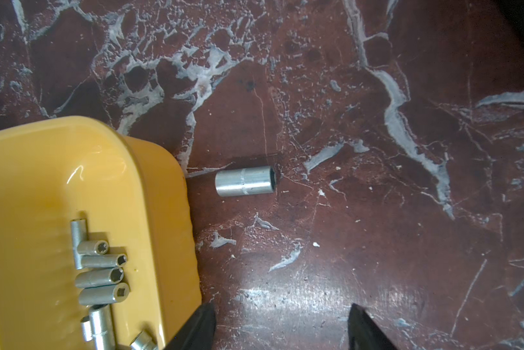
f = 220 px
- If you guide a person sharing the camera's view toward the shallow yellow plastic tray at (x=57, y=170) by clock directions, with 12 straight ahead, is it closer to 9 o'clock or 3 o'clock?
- 9 o'clock.
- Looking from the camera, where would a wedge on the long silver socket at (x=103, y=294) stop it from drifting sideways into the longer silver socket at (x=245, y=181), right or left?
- Right.
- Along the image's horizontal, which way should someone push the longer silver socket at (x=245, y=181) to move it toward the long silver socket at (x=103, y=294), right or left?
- Left.
